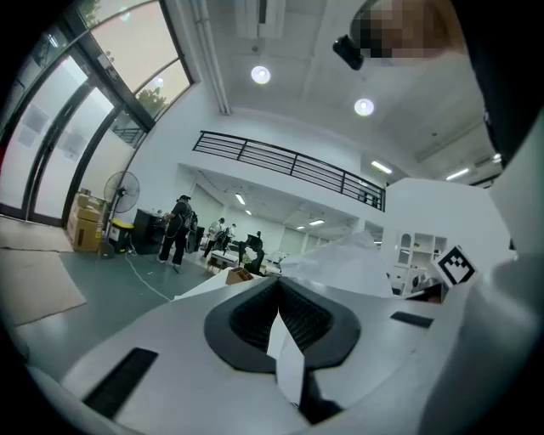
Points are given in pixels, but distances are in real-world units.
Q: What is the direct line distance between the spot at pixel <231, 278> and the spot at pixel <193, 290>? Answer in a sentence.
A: It comes to 1.0 ft.
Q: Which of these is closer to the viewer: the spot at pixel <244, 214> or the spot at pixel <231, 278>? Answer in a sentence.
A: It looks like the spot at pixel <231, 278> is nearer.
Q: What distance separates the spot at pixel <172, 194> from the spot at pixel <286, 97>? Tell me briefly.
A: ~15.1 ft
